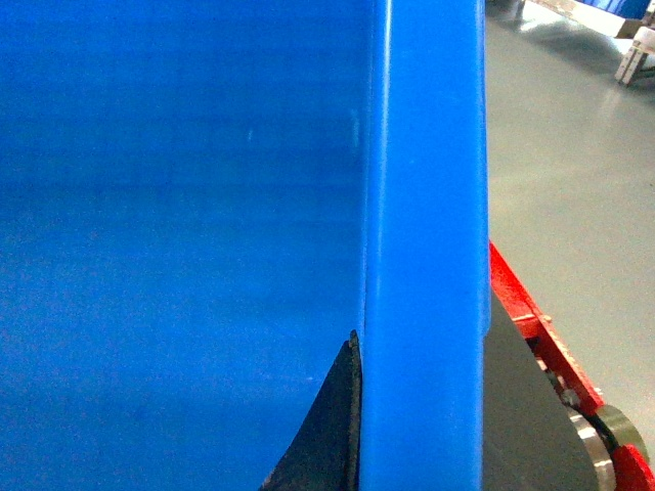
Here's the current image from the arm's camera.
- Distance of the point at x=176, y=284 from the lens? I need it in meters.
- 0.221 meters
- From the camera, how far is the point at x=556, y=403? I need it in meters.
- 0.370 meters
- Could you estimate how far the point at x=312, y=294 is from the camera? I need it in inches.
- 8.5 inches
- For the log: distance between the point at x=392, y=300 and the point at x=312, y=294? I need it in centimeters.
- 15.6 centimeters
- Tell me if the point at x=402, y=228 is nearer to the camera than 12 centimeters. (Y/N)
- Y
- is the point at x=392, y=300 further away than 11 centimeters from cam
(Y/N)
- N
